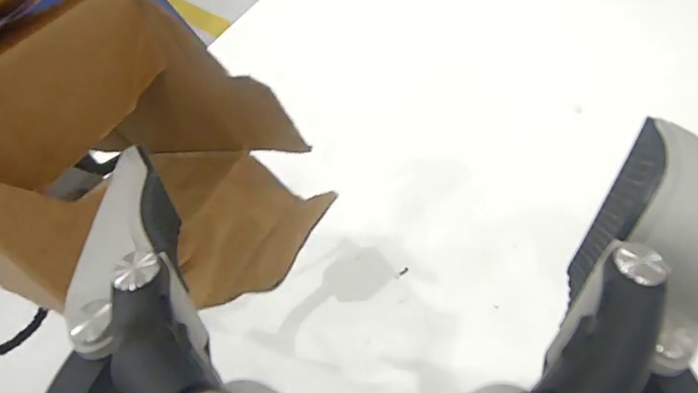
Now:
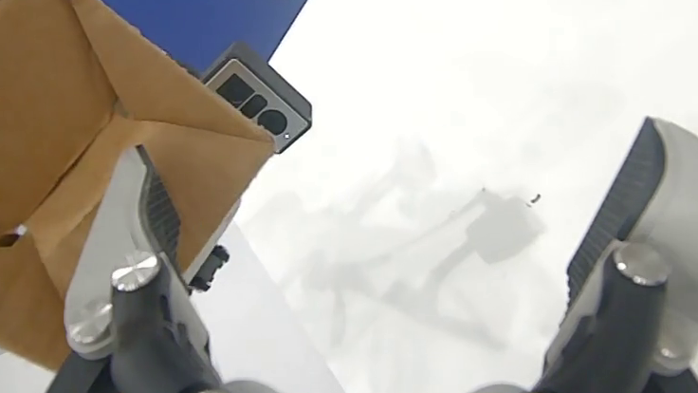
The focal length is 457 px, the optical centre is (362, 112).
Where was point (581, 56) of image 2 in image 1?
[446, 140]
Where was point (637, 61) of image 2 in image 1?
[487, 151]
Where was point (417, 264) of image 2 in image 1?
[280, 307]
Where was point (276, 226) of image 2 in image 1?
hidden
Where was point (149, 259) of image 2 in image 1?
on the gripper
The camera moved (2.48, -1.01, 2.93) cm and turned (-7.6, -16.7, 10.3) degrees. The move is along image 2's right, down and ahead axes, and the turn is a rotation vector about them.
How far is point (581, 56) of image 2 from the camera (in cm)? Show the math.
Same point in image 1: (446, 140)
Lens distortion: small
Corrected for the turn = (446, 140) rotated by (7.6, 16.7, -10.3) degrees = (594, 49)
Shift in x = 594 − 581 = 13 px
Pixels from centre = 594 − 362 = 232 px
Depth = (focal length × move right − pixels from centre × move ahead) ÷ shift = (457 × 2.48 − 232 × 2.93) ÷ 13 = (1133.36 − 679.76) ÷ 13 = 453.6 ÷ 13 = 34.9 cm
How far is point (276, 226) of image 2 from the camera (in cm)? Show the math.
Same point in image 1: hidden, so can't triangulate
Estimated depth ≈ 50.0 cm
